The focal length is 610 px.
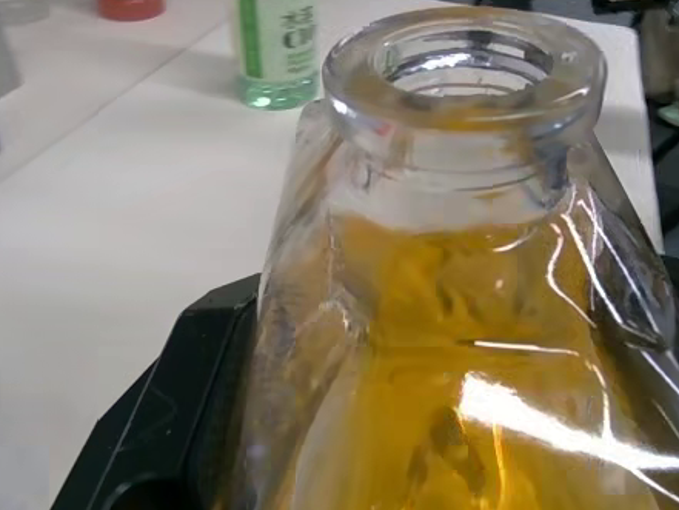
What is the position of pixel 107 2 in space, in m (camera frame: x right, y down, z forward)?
(-0.217, -0.235, 0.572)

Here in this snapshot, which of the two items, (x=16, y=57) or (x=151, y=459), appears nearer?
(x=151, y=459)

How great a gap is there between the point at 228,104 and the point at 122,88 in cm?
8.7

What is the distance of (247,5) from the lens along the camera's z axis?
41.6 centimetres

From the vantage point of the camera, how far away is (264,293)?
0.076 m

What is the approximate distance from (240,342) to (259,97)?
404mm

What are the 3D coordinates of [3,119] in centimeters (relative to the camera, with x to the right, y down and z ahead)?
(-23.4, -9.5, 43.8)

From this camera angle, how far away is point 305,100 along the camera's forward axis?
46.0 centimetres

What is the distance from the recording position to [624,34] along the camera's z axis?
1.829ft

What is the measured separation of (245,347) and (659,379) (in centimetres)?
4.5

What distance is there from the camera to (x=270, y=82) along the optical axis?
0.443m

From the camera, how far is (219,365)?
0.068 meters

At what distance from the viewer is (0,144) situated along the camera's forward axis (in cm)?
41.4

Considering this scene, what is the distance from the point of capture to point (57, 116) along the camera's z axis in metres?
0.443

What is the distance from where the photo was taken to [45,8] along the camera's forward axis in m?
0.579

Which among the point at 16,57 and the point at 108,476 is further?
the point at 16,57

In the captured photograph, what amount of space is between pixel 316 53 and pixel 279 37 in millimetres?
40

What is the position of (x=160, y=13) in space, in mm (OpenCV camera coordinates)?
(-175, -237, 599)

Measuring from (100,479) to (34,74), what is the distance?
1.670 ft

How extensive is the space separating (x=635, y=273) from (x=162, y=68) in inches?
19.50
